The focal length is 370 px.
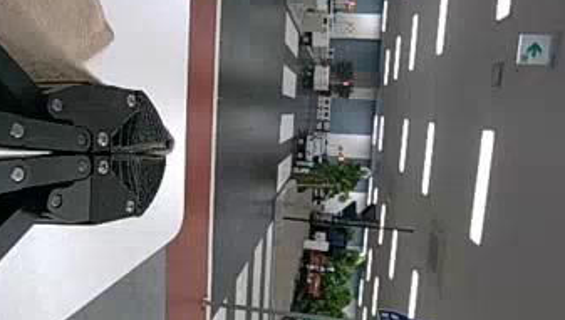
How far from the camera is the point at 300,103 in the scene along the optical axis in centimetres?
973.2

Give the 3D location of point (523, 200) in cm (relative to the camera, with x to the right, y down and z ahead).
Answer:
(206.1, 34.3, 305.7)

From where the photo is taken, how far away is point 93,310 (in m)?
1.724

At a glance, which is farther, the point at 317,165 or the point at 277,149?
the point at 317,165

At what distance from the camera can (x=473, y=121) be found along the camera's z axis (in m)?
4.349

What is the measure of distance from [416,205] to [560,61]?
185.57 inches

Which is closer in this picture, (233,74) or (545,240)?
(545,240)

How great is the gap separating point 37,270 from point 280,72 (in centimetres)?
627.7

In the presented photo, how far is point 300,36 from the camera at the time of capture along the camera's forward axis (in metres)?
8.822

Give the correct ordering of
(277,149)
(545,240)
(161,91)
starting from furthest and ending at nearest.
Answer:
(277,149)
(545,240)
(161,91)

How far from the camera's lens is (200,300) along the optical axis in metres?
3.305

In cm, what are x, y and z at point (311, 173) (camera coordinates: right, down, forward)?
(72.2, 33.1, 919.3)

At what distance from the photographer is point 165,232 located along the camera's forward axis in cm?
59.1

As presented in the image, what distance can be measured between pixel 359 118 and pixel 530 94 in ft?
39.303

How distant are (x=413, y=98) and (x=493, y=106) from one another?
4.390 metres

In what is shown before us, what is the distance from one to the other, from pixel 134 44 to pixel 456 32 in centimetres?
579.0

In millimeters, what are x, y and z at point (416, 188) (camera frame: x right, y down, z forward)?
(2649, 559, 7145)

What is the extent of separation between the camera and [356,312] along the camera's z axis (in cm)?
1437.6

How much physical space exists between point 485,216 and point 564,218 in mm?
1341

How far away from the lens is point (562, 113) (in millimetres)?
2603

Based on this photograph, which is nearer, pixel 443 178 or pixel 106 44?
pixel 106 44

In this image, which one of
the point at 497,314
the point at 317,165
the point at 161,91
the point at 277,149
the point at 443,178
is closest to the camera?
the point at 161,91

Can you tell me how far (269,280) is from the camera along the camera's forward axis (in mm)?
6594
